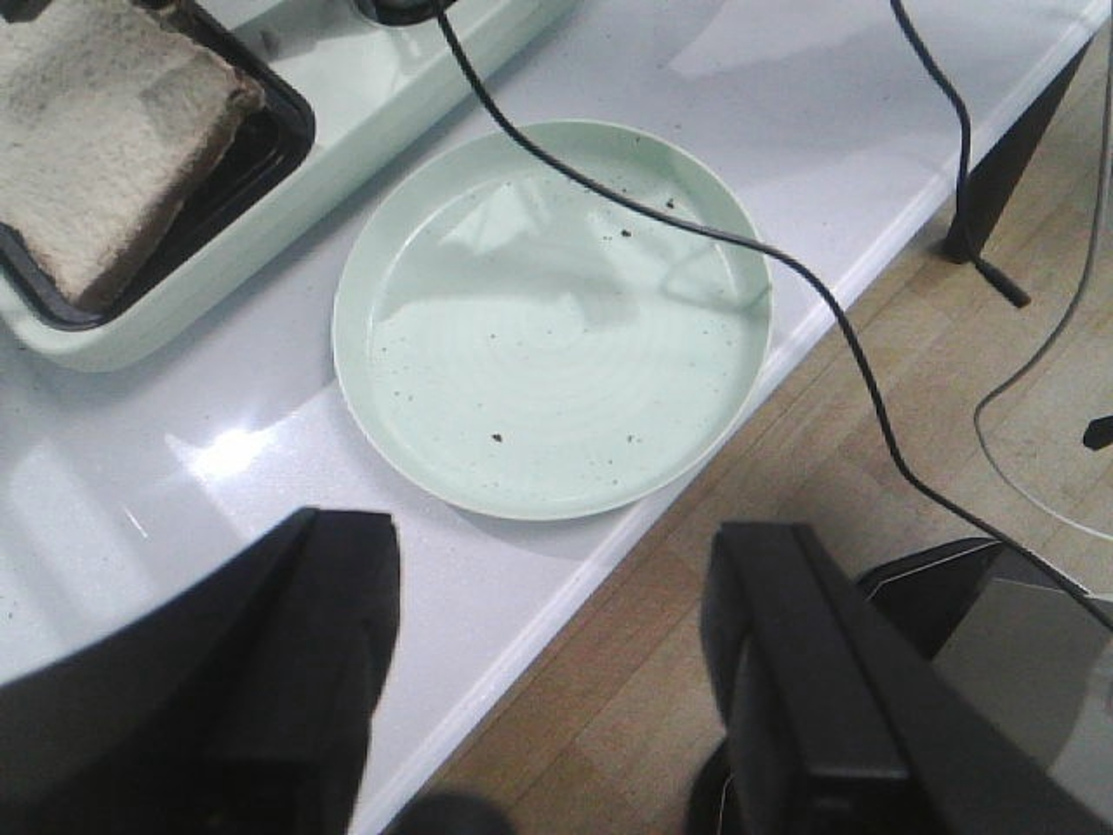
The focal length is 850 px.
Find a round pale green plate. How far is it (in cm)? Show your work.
Location: (546, 348)
Edge pixels: (350, 260), (722, 434)
Size in the image = √((722 - 350)² + (434 - 260)²) = 411 px
Real size ≈ 17.9 cm
Distance = focal length · real size / size in the image = 850 · 17.9 / 411 = 37.0 cm
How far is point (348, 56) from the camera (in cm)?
37.1
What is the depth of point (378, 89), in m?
0.363
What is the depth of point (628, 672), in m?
1.018
